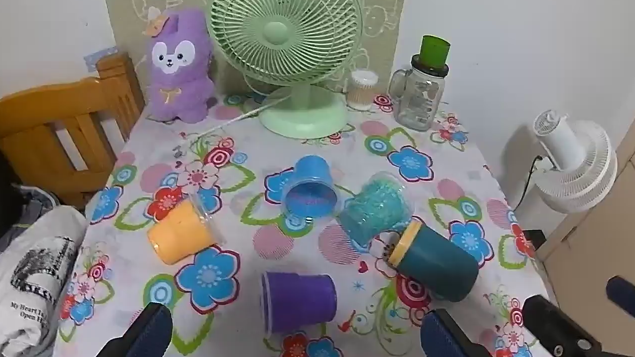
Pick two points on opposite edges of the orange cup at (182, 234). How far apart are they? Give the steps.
Physical span: about 6.0 cm
Edges: (171, 210), (192, 254)
Span in pixels = sqrt((192 - 171)^2 + (254 - 210)^2) = 49 px
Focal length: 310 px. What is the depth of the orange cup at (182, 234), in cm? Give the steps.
Distance from the camera = focal length * physical span / span in pixels = 310 * 6.0 / 49 = 38.0 cm
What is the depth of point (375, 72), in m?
0.612
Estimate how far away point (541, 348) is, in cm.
29.8
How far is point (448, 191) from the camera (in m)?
0.468
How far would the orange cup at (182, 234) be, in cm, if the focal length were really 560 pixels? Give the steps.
Distance from the camera = focal length * physical span / span in pixels = 560 * 6.0 / 49 = 68.6 cm
